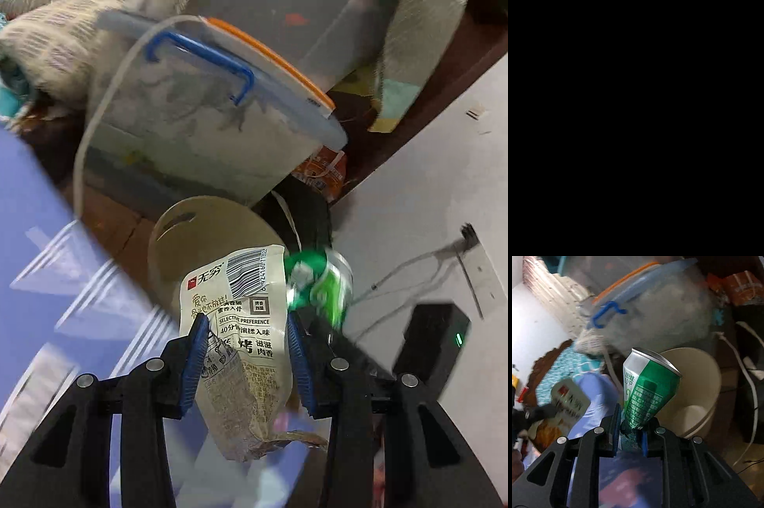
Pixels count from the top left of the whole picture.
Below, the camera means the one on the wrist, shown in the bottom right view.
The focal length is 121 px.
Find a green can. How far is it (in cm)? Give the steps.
Position in the image: (648, 390)
Edge pixels: (624, 388), (678, 387)
Apparent span = sqrt((678 - 624)^2 + (388 - 387)^2) = 54 px
Real span: about 3.7 cm
Distance from the camera = focal length * real span / apparent span = 121 * 3.7 / 54 = 8.3 cm
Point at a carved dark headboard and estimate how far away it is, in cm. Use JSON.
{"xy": [551, 355], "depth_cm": 200.8}
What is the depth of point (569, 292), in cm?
117.5
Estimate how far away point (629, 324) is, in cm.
35.5
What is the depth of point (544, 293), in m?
1.380
